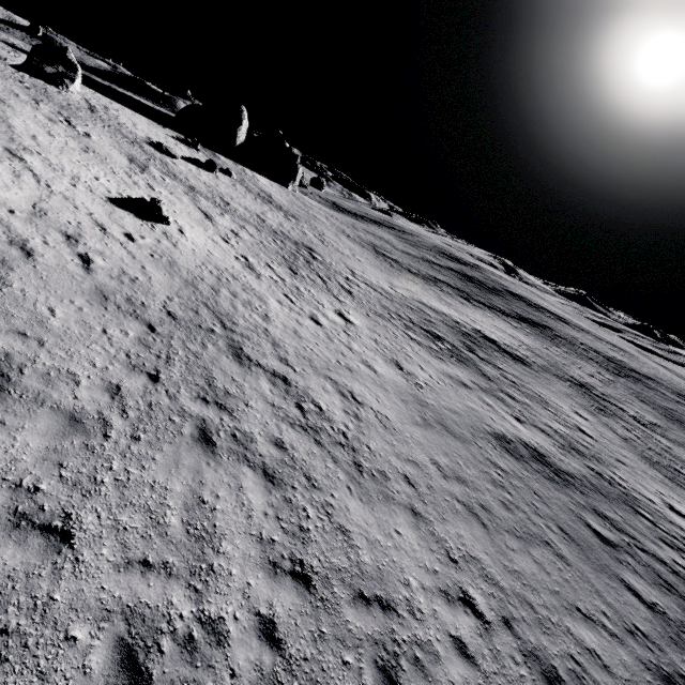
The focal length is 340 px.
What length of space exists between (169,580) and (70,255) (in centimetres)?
1041

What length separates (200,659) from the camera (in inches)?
195

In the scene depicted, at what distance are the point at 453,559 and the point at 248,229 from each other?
80.0 feet

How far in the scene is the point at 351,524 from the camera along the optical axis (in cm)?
814

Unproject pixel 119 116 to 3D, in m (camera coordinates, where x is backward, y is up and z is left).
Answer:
(-31.06, 20.53, 20.24)

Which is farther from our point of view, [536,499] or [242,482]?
[536,499]

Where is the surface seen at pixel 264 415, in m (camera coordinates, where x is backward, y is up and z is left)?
(-9.81, -2.10, 2.22)

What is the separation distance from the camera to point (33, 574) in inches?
188

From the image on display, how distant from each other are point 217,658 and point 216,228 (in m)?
21.5

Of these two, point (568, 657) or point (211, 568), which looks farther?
point (568, 657)

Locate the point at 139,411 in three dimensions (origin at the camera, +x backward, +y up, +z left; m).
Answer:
(-7.75, -1.56, 4.59)

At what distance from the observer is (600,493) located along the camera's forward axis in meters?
15.5

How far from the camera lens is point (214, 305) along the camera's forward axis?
13469 millimetres

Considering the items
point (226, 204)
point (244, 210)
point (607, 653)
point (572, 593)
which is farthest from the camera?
point (244, 210)

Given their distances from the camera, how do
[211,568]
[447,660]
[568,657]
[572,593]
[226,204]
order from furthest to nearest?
[226,204], [572,593], [568,657], [447,660], [211,568]

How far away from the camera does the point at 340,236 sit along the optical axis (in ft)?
156

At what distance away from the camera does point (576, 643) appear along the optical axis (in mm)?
8273

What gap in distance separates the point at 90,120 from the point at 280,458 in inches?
1178

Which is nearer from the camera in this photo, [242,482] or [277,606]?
[277,606]

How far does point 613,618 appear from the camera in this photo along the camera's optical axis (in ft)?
31.2

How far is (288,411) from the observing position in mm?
10484

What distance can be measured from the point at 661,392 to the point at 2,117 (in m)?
61.9

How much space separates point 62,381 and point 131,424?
1709 millimetres
